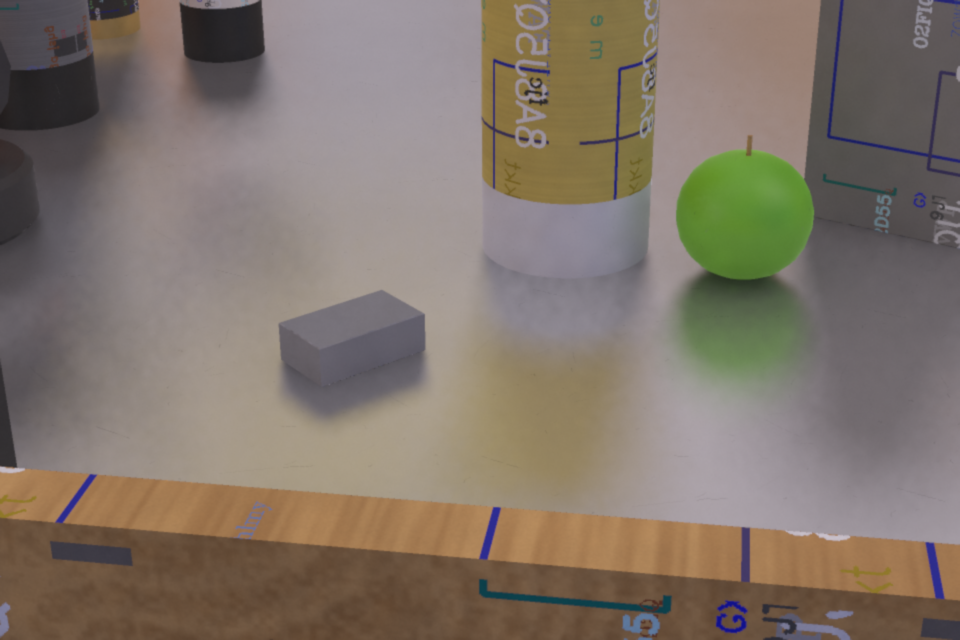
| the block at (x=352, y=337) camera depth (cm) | 67.7 |
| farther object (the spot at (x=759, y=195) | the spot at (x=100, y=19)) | spot at (x=100, y=19) |
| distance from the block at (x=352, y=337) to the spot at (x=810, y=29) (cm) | 65.2 |
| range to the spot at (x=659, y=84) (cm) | 107.2 |
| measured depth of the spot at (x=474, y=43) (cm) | 116.7 |
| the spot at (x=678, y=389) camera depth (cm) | 67.2 |
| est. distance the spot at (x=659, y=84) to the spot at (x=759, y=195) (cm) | 35.0 |
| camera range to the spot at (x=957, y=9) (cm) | 76.3 |
